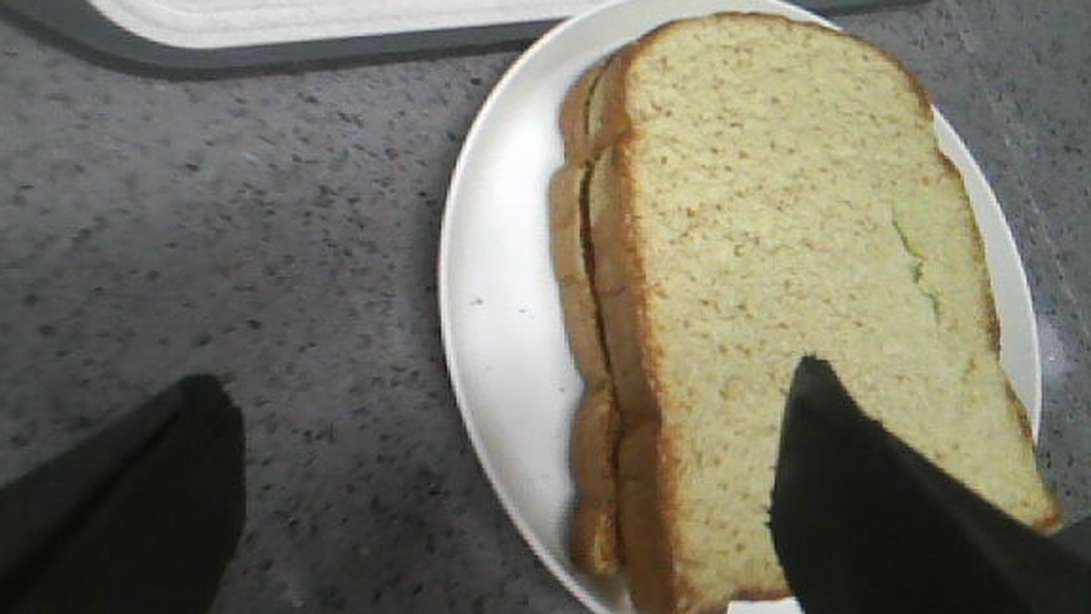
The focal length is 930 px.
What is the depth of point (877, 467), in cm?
9.3
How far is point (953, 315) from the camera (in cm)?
24.0
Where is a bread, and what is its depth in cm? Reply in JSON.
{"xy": [775, 215], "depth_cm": 22.8}
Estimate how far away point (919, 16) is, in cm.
33.1
